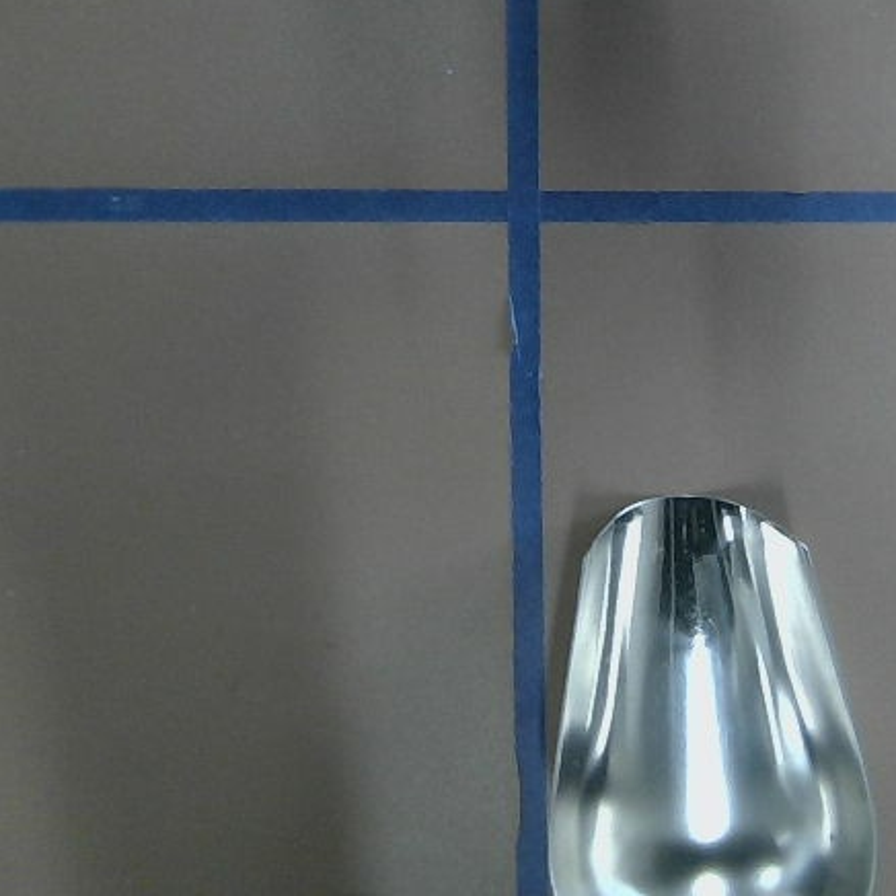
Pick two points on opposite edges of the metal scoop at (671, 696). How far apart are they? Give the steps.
Actual size ≈ 9.0 cm
Endpoints: (566, 696), (843, 696)
Apparent size = 843 - 566 = 277 px
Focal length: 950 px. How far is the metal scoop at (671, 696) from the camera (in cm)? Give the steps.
Depth = focal length * actual size / apparent size = 950 * 9.0 / 277 = 30.9 cm
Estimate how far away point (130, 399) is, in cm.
29.3
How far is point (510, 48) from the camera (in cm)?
30.0
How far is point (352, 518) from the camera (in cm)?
30.2
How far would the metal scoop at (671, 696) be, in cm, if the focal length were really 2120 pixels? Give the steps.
Depth = focal length * actual size / apparent size = 2120 * 9.0 / 277 = 68.9 cm
